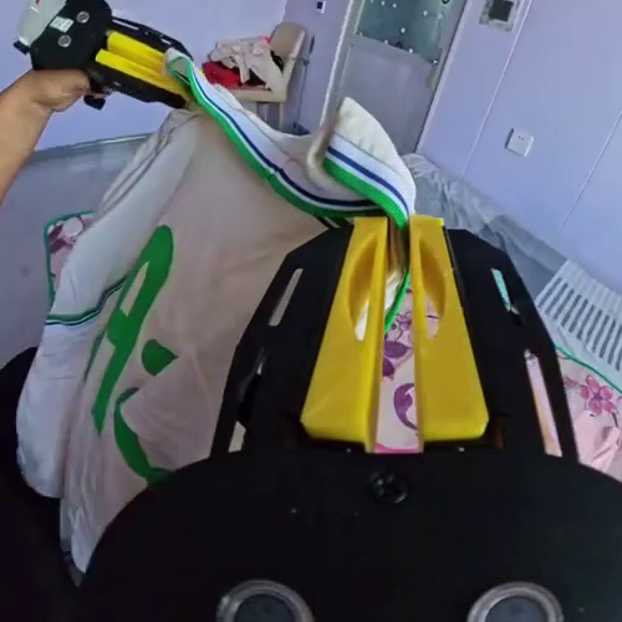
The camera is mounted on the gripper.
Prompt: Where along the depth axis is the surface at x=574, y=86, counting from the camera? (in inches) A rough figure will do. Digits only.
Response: 28

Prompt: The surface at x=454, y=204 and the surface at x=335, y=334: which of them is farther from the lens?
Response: surface at x=454, y=204

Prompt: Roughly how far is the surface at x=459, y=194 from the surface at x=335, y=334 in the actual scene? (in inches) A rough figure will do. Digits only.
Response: 48

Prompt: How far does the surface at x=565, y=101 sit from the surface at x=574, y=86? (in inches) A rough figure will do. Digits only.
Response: 2

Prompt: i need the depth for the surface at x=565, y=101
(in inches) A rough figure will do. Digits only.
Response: 30

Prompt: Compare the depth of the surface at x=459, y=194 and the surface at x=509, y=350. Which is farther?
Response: surface at x=459, y=194

